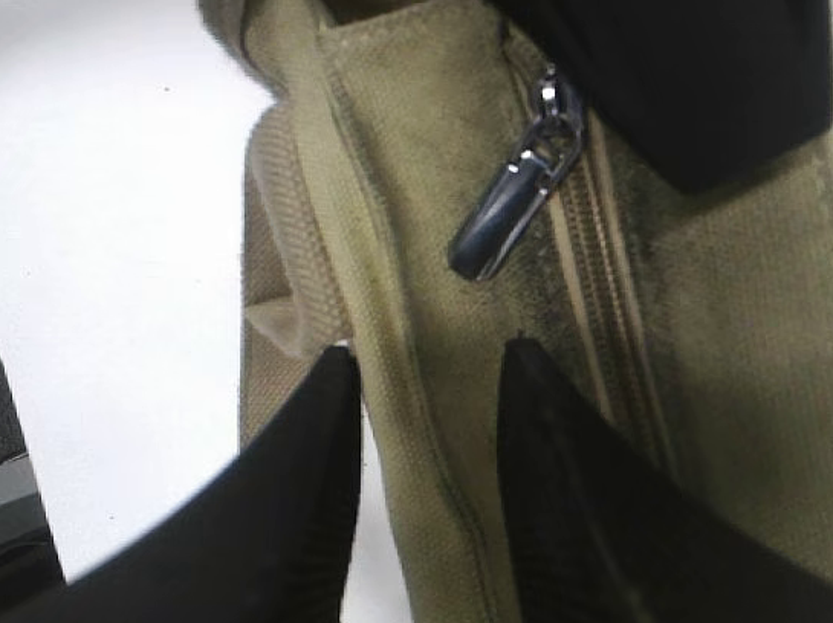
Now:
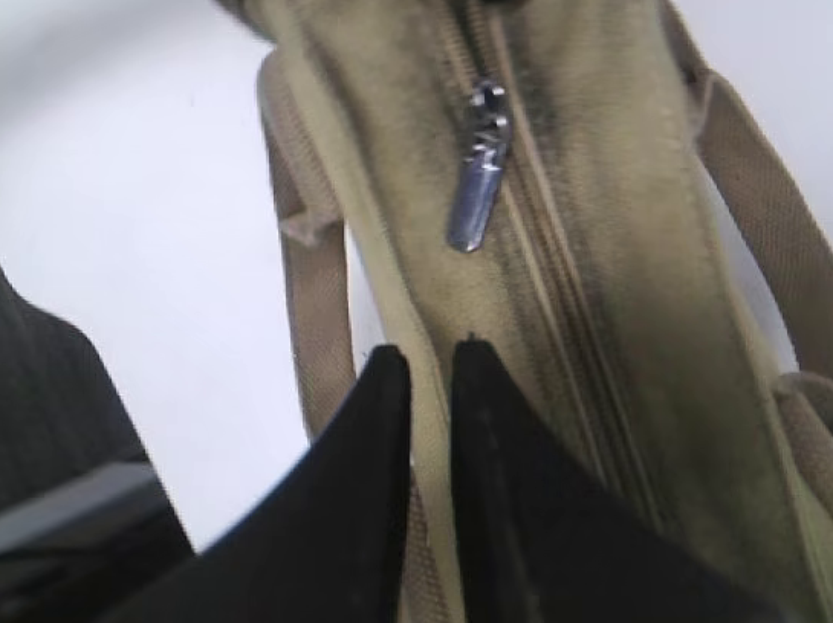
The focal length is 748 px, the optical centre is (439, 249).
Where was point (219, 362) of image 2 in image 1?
[129, 402]
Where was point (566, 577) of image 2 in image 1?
on the gripper
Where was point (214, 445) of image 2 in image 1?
[104, 501]
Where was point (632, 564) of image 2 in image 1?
on the gripper
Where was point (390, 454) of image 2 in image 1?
on the gripper
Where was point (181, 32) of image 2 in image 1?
[157, 8]
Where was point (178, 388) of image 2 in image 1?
[73, 425]
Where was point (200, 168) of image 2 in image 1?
[150, 169]
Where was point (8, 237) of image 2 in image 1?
out of view
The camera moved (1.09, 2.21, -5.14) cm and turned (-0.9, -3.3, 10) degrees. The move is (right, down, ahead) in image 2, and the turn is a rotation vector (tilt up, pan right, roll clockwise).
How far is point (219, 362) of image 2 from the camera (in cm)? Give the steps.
Same point in image 1: (129, 402)
Lens distortion: small
Corrected for the turn = (129, 402) rotated by (0.9, 3.3, -10) degrees = (208, 433)
Parallax in y = 433 - 362 = 71 px
Pixels from centre = 433 - 249 = 184 px
Depth = (focal length * move down - pixels from centre * move ahead) / parallax = (748 * 2.21 - 184 * (-5.14)) / 71 = (1653.08 - (-945.76)) / 71 = 2598.84 / 71 = 36.6 cm
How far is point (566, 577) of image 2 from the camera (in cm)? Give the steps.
Same point in image 1: it moves with the camera, so can't triangulate
Estimated depth ~ 6.3 cm
